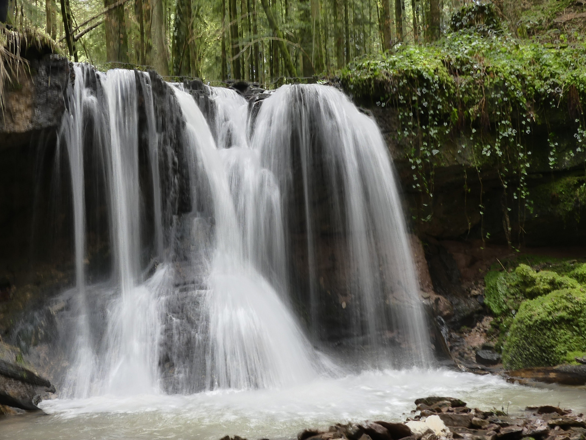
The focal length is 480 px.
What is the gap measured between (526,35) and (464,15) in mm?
1229

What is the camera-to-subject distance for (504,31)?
29.2ft

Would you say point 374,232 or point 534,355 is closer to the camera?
point 534,355

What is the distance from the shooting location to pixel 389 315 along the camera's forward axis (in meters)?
6.43

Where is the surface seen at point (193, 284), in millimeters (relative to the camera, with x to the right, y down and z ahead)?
(-1197, 778, 5754)

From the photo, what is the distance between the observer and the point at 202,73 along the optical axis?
18.5 meters

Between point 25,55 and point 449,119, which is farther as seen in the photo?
point 449,119

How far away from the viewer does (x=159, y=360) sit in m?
4.95

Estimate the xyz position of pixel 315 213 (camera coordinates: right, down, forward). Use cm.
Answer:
(32, -10, 696)

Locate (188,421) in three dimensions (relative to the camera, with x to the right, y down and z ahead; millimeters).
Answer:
(-806, 1553, 3707)

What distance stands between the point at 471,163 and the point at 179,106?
171 inches

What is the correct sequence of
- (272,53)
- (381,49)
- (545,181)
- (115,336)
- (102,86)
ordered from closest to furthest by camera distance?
(115,336) → (102,86) → (545,181) → (381,49) → (272,53)

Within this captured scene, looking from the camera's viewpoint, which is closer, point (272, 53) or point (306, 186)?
point (306, 186)

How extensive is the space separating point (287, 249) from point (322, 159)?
4.50ft

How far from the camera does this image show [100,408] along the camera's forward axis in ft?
13.8

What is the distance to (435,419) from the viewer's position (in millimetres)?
3117

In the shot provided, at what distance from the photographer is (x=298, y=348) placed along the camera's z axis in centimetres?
562

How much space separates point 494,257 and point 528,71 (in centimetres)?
290

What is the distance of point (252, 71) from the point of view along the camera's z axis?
55.2 feet

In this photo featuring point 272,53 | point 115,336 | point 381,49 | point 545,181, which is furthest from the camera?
point 272,53

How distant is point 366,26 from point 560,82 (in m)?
13.6

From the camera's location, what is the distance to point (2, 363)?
4496mm

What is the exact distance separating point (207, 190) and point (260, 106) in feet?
5.45
